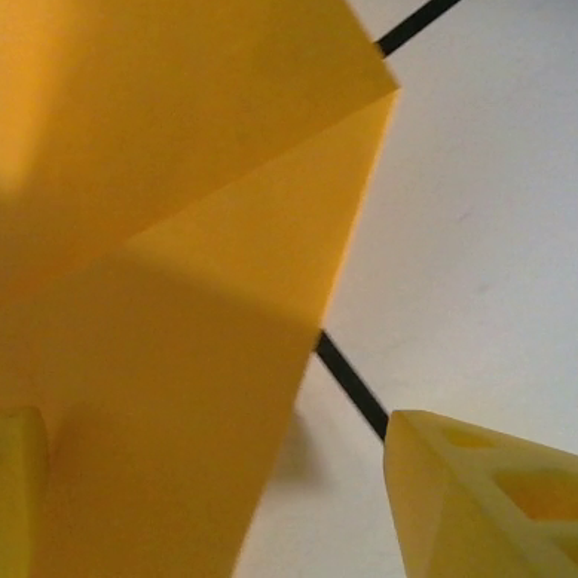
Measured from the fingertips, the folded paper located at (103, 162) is 5.8 cm away.
